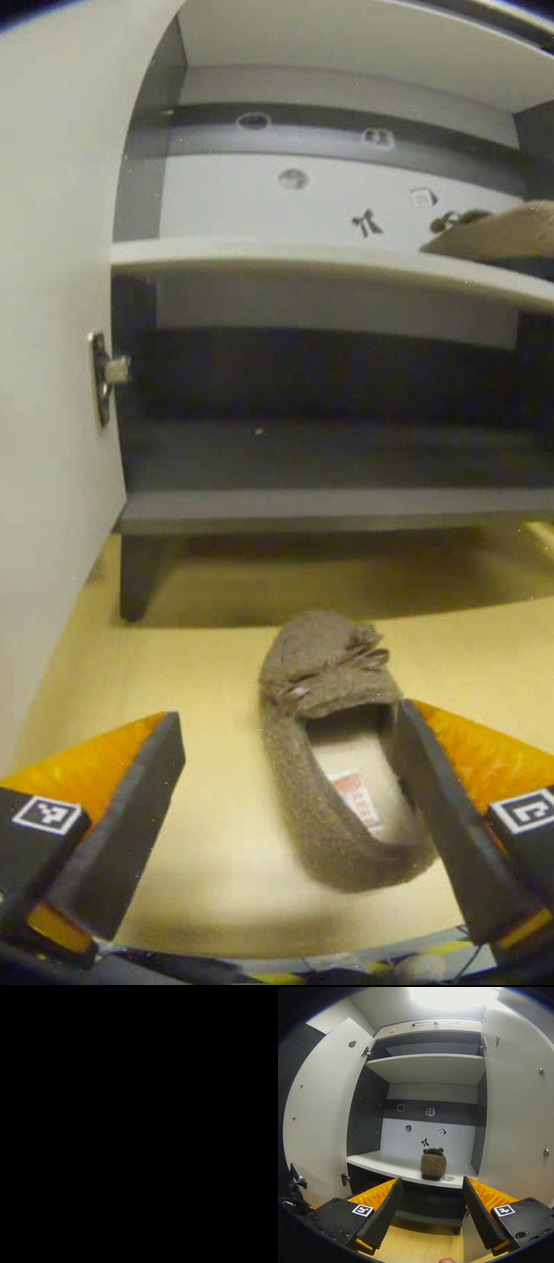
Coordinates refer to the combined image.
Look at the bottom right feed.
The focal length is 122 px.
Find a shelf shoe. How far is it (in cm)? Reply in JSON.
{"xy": [433, 1164], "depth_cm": 33.1}
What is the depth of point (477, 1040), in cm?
37.6
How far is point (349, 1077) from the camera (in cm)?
33.4
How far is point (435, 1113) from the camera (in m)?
0.60
